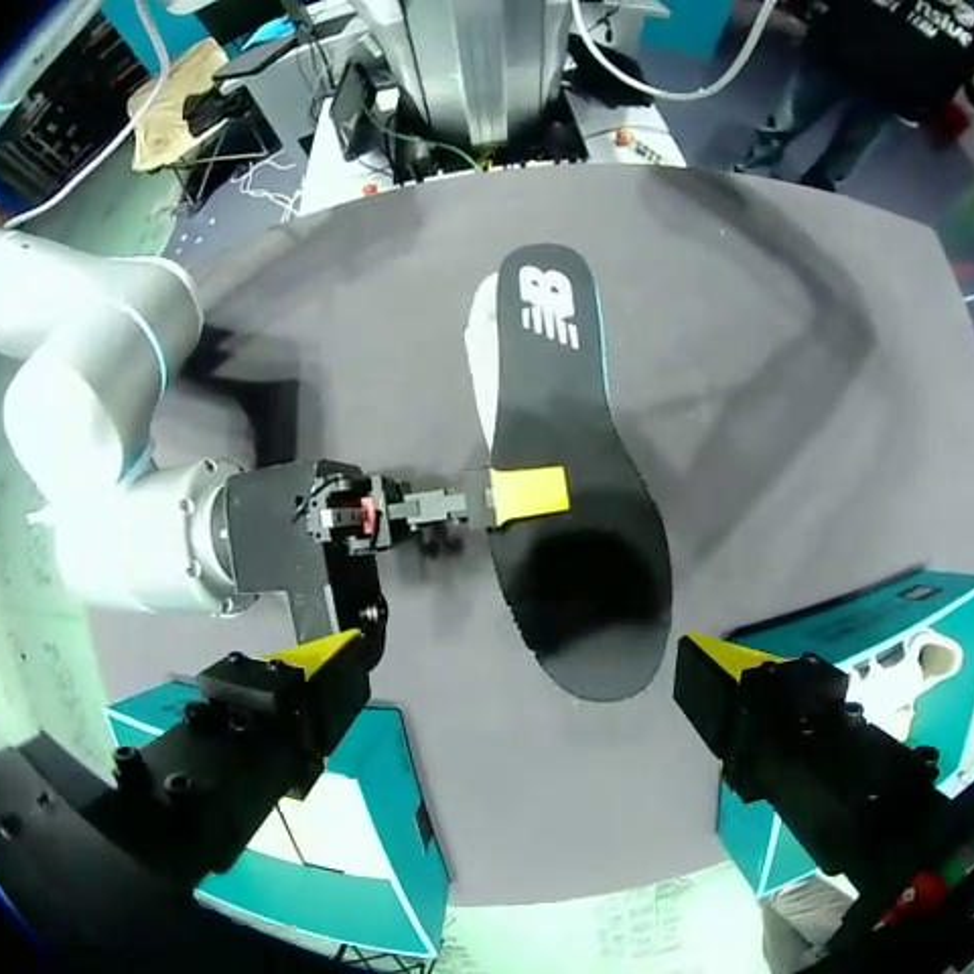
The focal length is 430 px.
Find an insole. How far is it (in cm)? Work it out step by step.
Location: (577, 406)
Opposite edges: (486, 498), (629, 457)
Span in the image = √((629 − 486)² + (498 − 457)²) = 149 px
Actual span ≈ 7.4 cm
Depth = focal length × actual span / span in the image = 430 × 7.4 / 149 = 21.4 cm
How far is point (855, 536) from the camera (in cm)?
42.8
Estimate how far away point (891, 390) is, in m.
0.44
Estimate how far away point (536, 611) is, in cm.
20.8
